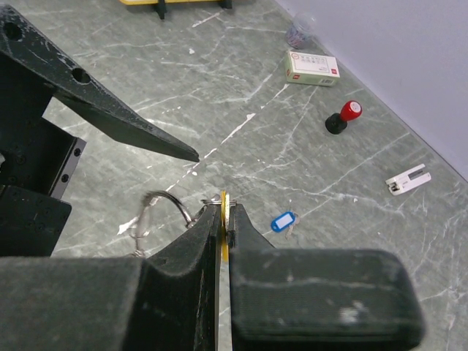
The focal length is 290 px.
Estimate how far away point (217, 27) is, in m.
0.613
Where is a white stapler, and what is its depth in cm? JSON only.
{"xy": [414, 177], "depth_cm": 59.2}
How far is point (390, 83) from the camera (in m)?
0.657
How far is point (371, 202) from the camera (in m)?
0.571
